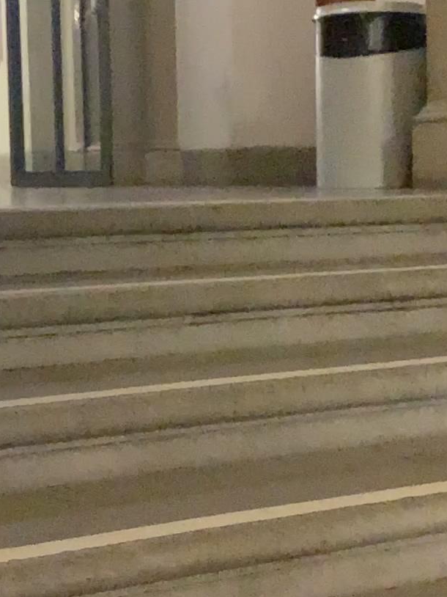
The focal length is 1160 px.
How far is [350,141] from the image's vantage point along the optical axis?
4.50 meters

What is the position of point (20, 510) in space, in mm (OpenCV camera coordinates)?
(-323, 337, 1901)

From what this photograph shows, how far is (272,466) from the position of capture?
209 centimetres

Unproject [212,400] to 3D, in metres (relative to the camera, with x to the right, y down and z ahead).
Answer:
(-0.02, 0.19, 2.23)

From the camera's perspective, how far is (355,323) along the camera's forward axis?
102 inches

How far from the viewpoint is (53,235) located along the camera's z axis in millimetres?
2655

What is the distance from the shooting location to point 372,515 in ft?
6.52

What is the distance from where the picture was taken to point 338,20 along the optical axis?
450 centimetres

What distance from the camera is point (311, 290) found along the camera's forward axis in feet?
8.83

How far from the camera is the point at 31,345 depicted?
89.7 inches

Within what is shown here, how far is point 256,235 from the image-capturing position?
289 centimetres
